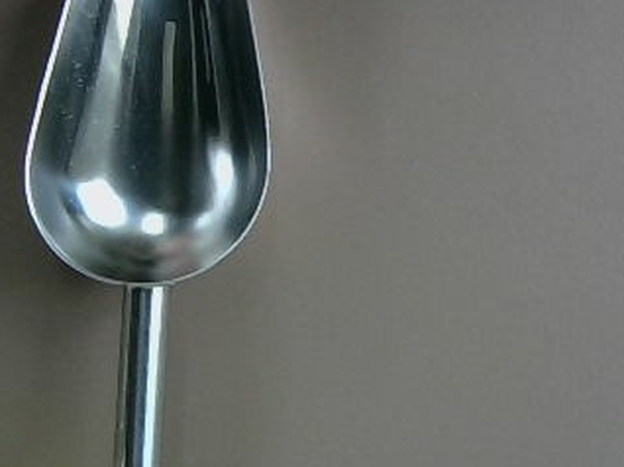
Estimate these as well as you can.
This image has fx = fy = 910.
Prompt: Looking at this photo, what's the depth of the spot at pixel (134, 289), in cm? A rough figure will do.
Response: 36 cm

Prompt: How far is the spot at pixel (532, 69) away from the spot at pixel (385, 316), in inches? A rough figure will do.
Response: 5 in

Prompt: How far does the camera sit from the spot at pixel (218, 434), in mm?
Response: 417 mm

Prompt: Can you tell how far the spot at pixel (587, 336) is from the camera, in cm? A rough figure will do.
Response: 40 cm

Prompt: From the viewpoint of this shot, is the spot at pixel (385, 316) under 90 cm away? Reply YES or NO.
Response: YES

